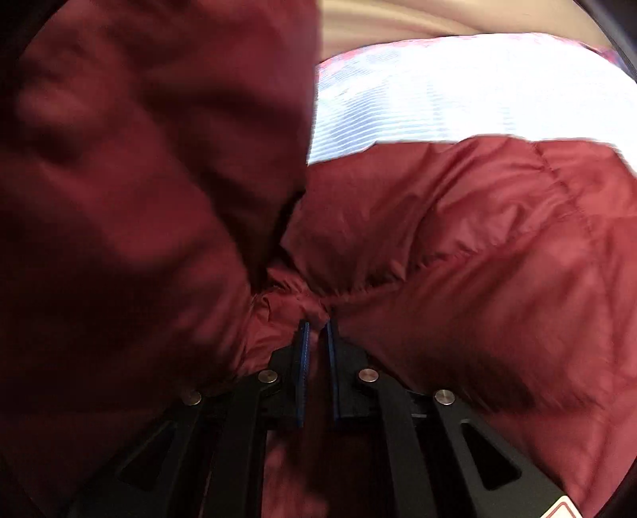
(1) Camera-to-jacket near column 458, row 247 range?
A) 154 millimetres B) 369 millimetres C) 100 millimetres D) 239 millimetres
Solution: C
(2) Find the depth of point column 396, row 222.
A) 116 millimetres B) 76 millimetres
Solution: A
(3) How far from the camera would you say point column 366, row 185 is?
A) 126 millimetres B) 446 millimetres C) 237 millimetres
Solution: A
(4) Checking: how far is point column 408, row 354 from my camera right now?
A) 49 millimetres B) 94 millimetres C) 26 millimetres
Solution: B
